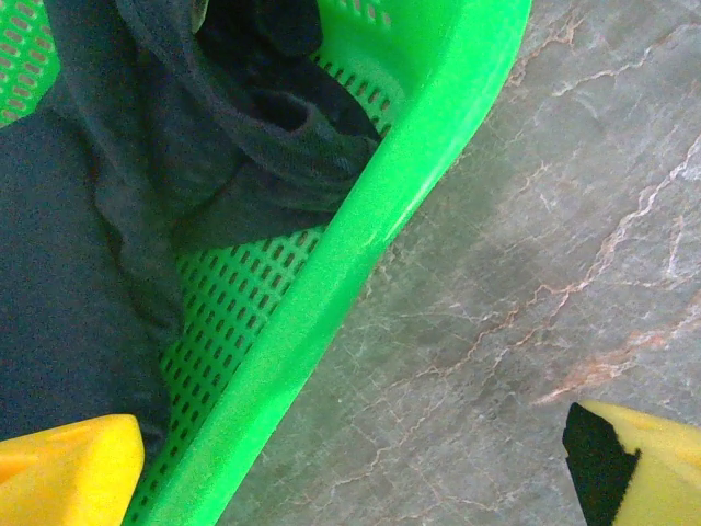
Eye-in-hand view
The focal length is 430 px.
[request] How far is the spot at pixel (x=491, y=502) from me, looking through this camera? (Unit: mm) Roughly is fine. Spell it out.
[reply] One hundred seventy-four millimetres
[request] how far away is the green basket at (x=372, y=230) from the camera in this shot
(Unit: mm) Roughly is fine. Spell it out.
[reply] Ninety-six millimetres
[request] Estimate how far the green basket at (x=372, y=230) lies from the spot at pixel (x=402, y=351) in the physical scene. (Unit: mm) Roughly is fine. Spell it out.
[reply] One hundred two millimetres
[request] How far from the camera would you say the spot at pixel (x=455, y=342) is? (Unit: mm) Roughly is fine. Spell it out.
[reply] One hundred seventy-nine millimetres
